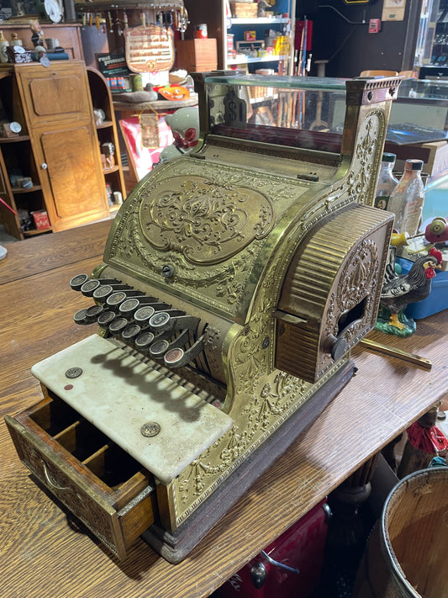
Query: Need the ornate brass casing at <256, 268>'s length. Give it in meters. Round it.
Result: 0.60 meters
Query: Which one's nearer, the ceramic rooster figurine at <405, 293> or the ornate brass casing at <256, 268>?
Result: the ornate brass casing
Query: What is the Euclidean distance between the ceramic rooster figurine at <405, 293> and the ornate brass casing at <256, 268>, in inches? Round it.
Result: 13 inches
